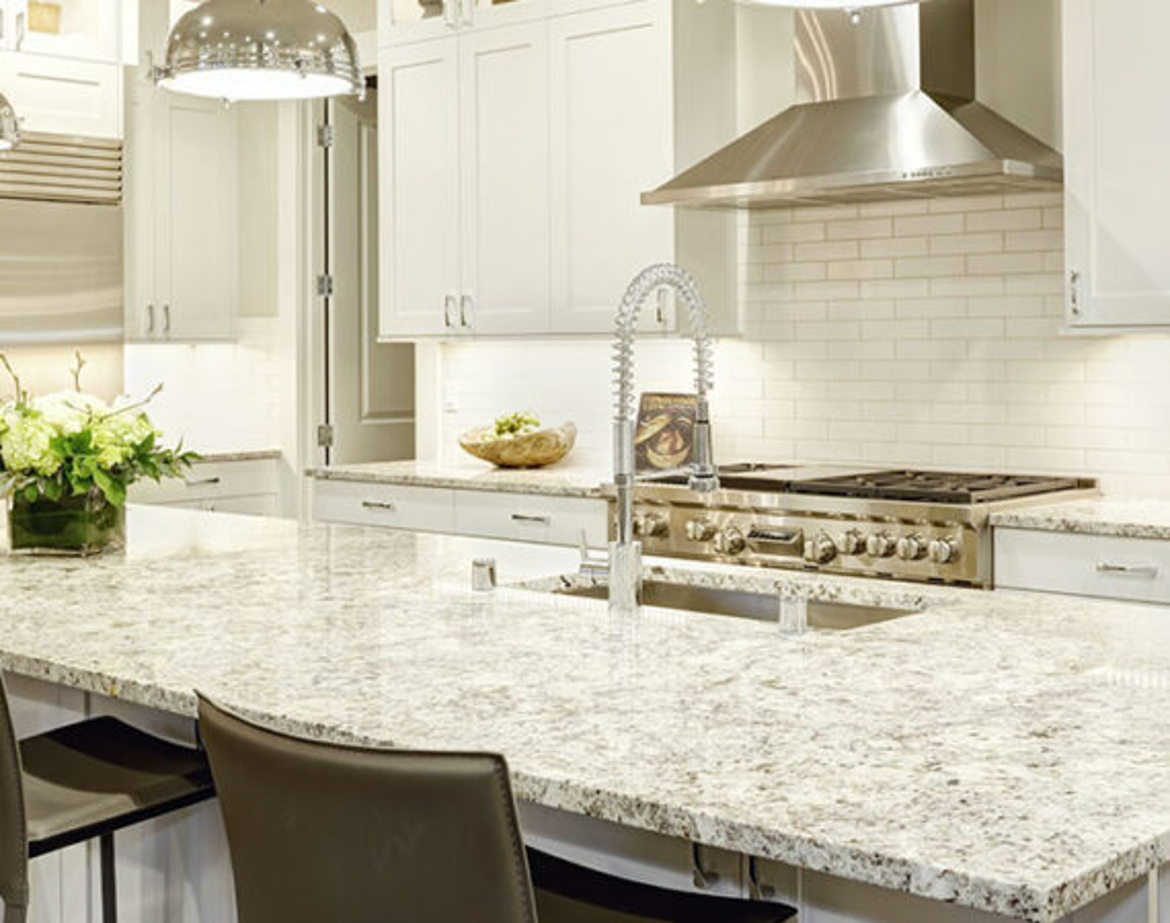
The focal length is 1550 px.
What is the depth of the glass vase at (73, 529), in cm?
334.8
